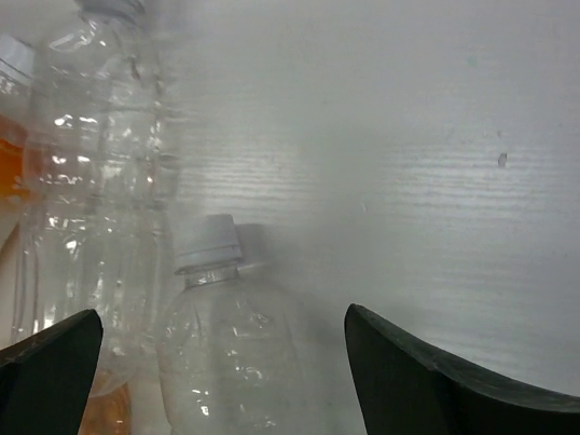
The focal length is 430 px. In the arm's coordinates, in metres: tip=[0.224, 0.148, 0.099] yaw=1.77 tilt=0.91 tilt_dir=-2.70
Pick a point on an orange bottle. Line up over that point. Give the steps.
Orange bottle: pixel (104, 431)
Spot straight below the gripper: (269, 298)
Error right in the image ≈ -0.090 m
Error up in the image ≈ -0.073 m
Image right, in the arm's axes = (cos(yaw), sin(yaw)) = (cos(1.77), sin(1.77)) = (-0.198, 0.980)
Image up, in the arm's axes = (-sin(yaw), cos(yaw)) = (-0.980, -0.198)
Move = error right · image right + error up · image up = -0.090 · (-0.198, 0.980) + (-0.073) · (-0.980, -0.198) = (0.089, -0.074) m
Target = tip + move = (0.224, 0.148) + (0.089, -0.074) = (0.313, 0.074) m
Distance to move = √(0.089² + (-0.074)²) = 0.116 m
Already lined up (within 0.02 m)? 0.116 ≥ 0.02, so no
